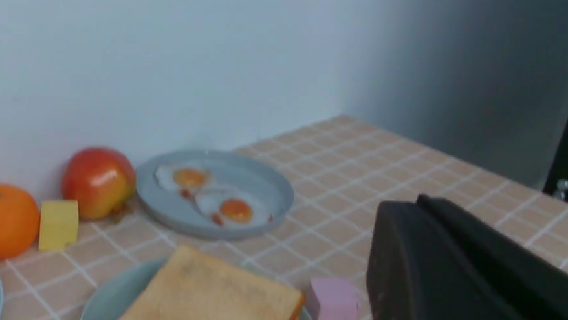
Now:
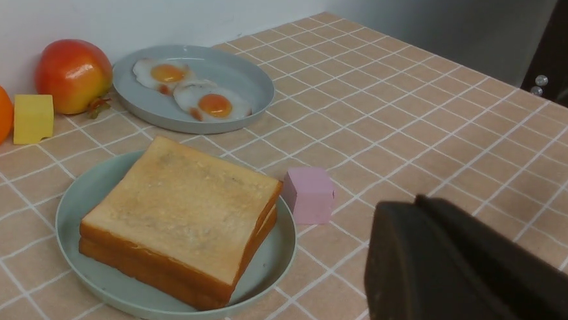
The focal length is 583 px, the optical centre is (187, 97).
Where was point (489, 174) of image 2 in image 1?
hidden
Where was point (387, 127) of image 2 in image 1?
hidden
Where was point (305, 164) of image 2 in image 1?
[327, 273]
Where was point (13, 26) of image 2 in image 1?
[42, 134]
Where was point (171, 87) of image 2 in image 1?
[192, 191]
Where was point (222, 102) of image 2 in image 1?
[243, 206]
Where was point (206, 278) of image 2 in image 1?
out of view
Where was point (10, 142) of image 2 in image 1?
[35, 248]
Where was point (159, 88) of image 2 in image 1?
[181, 192]
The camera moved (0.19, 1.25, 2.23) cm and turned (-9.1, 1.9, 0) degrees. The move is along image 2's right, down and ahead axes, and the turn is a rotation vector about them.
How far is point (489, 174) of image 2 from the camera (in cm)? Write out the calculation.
Same point in image 1: hidden, so can't triangulate
Depth ≈ 58.6 cm
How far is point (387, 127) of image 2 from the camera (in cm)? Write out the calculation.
Same point in image 1: hidden, so can't triangulate
Depth ≈ 65.0 cm
